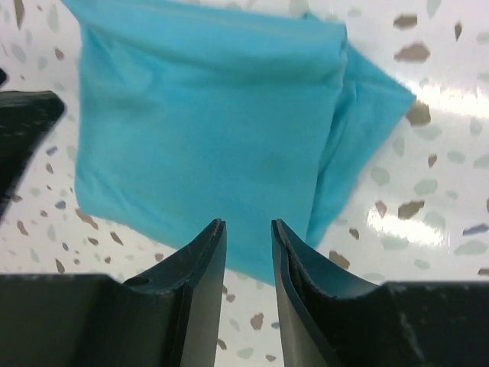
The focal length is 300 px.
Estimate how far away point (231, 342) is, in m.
0.302
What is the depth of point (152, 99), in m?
0.226
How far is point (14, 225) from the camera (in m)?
0.346
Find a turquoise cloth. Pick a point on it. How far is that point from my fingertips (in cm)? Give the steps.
Where the fingertips would meet: at (247, 224), depth ≈ 14.9 cm
Turquoise cloth: at (245, 118), depth ≈ 21.4 cm
Forward = object depth - fingertip depth = 21.4 - 14.9 = 6.5 cm
Right of the fingertips ≈ -0.2 cm
Down from the fingertips ≈ -6.7 cm
Straight-line distance = √(forward² + right² + down²) = √(6.5² + (-0.2)² + (-6.7)²) = 9.3 cm
